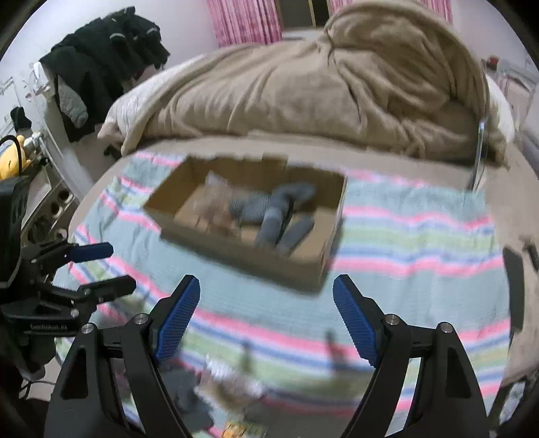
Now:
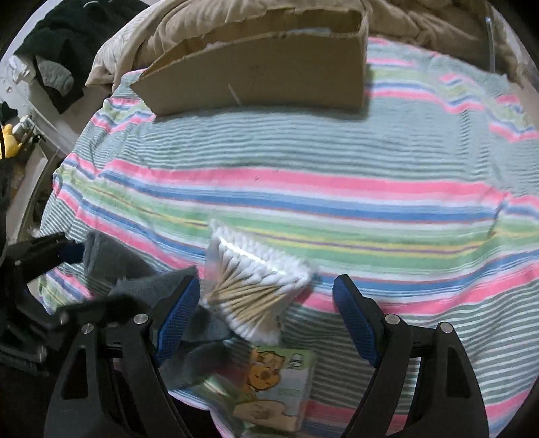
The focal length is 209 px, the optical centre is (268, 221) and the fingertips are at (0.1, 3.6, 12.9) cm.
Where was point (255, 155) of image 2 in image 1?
[237, 312]
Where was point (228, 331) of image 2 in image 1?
[211, 410]
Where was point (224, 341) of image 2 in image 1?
[209, 413]
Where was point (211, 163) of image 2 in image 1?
[207, 305]
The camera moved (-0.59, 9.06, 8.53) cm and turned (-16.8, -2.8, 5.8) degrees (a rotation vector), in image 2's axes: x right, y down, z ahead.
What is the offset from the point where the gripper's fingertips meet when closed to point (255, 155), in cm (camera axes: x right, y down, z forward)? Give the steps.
In image 1: (237, 312)
Lens distortion: too large to triangulate
Depth ≈ 16.0 cm
Right of the camera ≈ -1.0 cm
Down from the camera ≈ -5.3 cm
From the fingertips = (right, down, depth) − fingertips = (-1.0, -5.3, 16.0) − (0.1, 3.6, 12.9) = (-1.1, -8.9, 3.1) cm
Would the fingertips close on that exact spot? no
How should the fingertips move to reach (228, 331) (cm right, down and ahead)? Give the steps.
In image 1: (211, 410)
Lens distortion: too large to triangulate
Depth ≈ 12.2 cm
Right of the camera ≈ -2.6 cm
Down from the camera ≈ 7.3 cm
From the fingertips = (right, down, depth) − fingertips = (-2.6, 7.3, 12.2) − (0.1, 3.6, 12.9) = (-2.7, 3.7, -0.7) cm
Would the fingertips close on that exact spot? no
